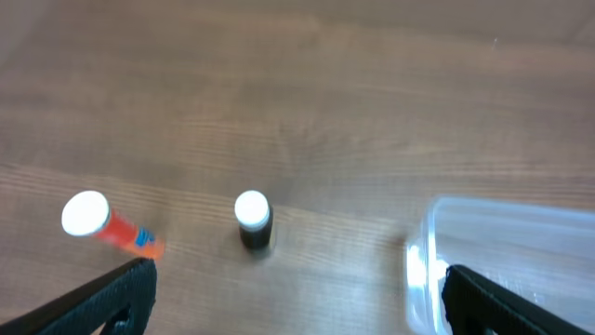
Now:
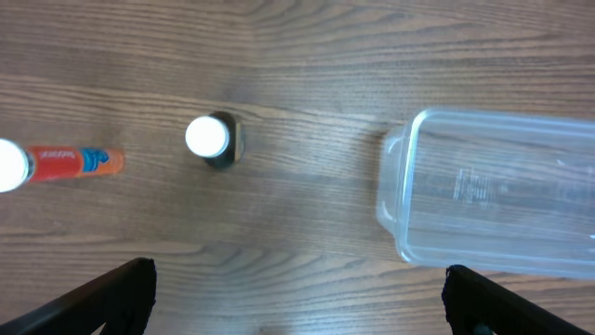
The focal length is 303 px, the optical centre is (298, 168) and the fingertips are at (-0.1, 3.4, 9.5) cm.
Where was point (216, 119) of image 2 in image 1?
[262, 194]
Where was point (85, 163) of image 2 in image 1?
[138, 235]
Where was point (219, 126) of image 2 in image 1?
[264, 200]
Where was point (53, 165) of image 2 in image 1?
[119, 226]
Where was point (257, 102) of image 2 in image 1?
[289, 204]
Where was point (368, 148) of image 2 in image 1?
[391, 249]
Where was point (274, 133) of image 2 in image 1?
[304, 231]
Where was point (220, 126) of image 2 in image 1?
[264, 200]
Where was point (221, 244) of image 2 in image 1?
out of view
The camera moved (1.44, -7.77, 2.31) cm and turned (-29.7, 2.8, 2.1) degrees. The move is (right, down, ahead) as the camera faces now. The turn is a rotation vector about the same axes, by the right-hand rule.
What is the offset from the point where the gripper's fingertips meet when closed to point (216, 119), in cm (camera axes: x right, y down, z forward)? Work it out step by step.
Same point in image 1: (262, 194)
Lens distortion: small
With the camera's turn undone = (262, 194) rotated by (29.7, -2.8, -2.1) degrees = (240, 29)
Disparity in y = 29 − 119 = -90 px
Pixels from centre = 29 − 168 = -139 px
Depth = (focal length × move down − pixels from centre × move ahead) / disparity = (303 × (-7.77) − (-139) × 2.31) / (-90) = (-2354.31 − (-321.09)) / (-90) = -2033.22 / (-90) = 22.6 cm
Right of the camera = (x − centre x) × depth / focal length = (216 − 298) × 22.6 / 303 = -6.1 cm
Down from the camera = (y − centre y) × depth / focal length = (119 − 168) × 22.6 / 303 = -3.7 cm
From the fingertips = (right, down, depth) − fingertips = (-6.1, -3.7, 22.6) − (-0.1, 3.4, 9.5) = (-6.0, -7.1, 13.1) cm
Would closing now pinch that exact spot? no
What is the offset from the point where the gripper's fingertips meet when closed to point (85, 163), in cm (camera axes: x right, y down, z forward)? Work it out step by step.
Same point in image 1: (138, 235)
Lens distortion: small
With the camera's turn undone = (138, 235) rotated by (29.7, -2.8, -2.1) degrees = (115, 80)
Disparity in y = 80 − 163 = -83 px
Pixels from centre = 80 − 168 = -88 px
Depth = (focal length × move down − pixels from centre × move ahead) / disparity = (303 × (-7.77) − (-88) × 2.31) / (-83) = (-2354.31 − (-203.28)) / (-83) = -2151.03 / (-83) = 25.9 cm
Right of the camera ≈ -18.5 cm
Down from the camera ≈ -0.4 cm
From the fingertips = (right, down, depth) − fingertips = (-18.5, -0.4, 25.9) − (-0.1, 3.4, 9.5) = (-18.4, -3.8, 16.4) cm
Would closing now pinch that exact spot? no
